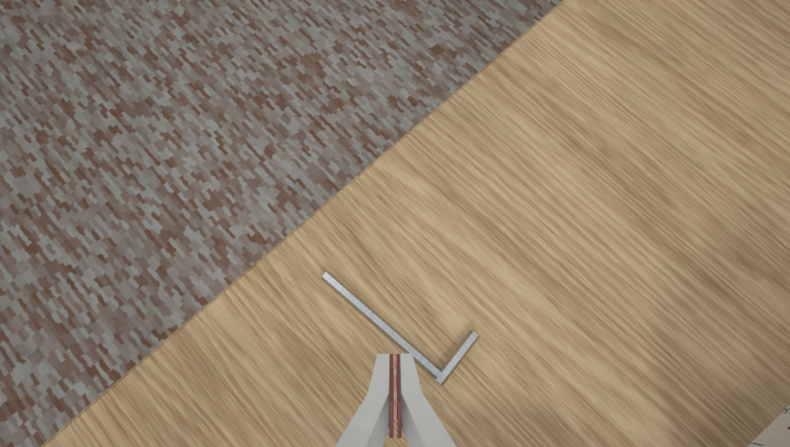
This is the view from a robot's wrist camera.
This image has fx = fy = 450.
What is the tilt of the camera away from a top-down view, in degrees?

17

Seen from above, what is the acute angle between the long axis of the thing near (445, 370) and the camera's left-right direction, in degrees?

40

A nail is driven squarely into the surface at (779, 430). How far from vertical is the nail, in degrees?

90

